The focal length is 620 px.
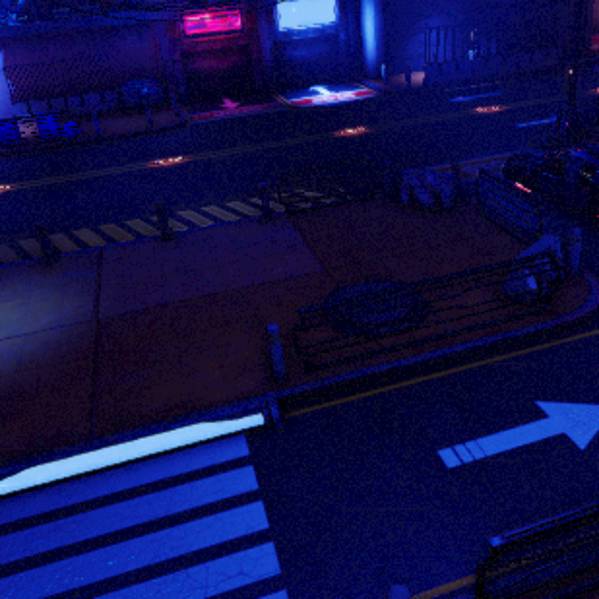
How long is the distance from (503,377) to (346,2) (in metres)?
29.1

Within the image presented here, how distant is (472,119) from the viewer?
24.9 meters

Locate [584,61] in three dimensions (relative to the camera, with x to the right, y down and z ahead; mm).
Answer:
(15257, -12791, 31364)

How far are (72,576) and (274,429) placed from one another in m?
3.32

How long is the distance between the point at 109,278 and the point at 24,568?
25.3 ft

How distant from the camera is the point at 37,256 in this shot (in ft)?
55.6

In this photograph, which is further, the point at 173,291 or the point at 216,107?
the point at 216,107

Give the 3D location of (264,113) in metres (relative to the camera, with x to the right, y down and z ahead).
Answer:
(-1.64, -9.09, 29.43)

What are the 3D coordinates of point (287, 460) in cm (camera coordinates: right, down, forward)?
(-14, 231, 935)

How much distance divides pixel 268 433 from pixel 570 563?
4576 mm

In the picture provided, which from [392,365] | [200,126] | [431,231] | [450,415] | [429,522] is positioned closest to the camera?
[429,522]

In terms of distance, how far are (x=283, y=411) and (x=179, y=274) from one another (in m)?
5.61

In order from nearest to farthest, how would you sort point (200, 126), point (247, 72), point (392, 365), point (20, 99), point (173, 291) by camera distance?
point (392, 365) → point (173, 291) → point (200, 126) → point (20, 99) → point (247, 72)

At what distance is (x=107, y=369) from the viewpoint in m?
11.6

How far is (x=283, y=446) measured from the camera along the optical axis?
31.5 ft

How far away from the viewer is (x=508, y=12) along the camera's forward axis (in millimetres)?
30462

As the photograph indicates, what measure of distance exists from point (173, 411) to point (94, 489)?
162 centimetres

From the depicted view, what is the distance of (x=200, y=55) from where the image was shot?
33384 mm

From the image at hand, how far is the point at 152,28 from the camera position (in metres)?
31.6

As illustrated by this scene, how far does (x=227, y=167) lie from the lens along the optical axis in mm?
22277

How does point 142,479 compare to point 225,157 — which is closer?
point 142,479

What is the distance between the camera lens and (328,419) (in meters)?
10.00
